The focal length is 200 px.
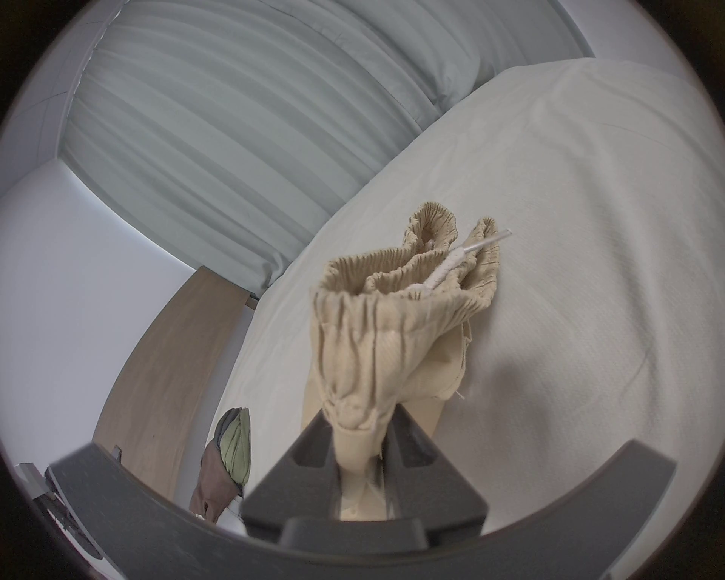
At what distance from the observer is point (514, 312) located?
0.124 metres

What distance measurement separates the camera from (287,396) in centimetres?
30.6

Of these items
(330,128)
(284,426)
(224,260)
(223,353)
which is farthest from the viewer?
(224,260)

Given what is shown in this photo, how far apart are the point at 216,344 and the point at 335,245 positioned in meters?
0.860

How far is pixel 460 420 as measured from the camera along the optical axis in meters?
0.112

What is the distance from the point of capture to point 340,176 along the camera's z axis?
0.858 m

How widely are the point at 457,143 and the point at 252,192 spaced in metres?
0.917

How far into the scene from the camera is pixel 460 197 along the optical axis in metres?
0.253

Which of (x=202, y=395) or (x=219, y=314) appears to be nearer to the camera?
(x=202, y=395)

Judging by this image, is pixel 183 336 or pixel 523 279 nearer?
pixel 523 279

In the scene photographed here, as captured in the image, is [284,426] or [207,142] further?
[207,142]

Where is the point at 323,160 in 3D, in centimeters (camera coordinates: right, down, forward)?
(-17.7, -60.7, 80.2)

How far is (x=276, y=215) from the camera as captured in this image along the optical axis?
95.8 cm

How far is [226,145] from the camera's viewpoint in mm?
686

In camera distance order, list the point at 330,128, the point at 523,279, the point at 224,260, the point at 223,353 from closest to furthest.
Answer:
the point at 523,279 → the point at 330,128 → the point at 223,353 → the point at 224,260

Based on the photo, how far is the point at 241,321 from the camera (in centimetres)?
107.0

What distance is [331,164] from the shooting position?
2.684 ft

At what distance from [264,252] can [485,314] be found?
1.195 m

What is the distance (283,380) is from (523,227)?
0.443m

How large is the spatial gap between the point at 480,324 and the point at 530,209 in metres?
0.133

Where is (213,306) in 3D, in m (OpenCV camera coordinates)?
(-0.872, 0.093, 0.984)

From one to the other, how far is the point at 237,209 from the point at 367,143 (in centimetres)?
74.9

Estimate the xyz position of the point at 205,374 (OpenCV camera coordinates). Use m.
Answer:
(-0.758, 0.405, 0.753)
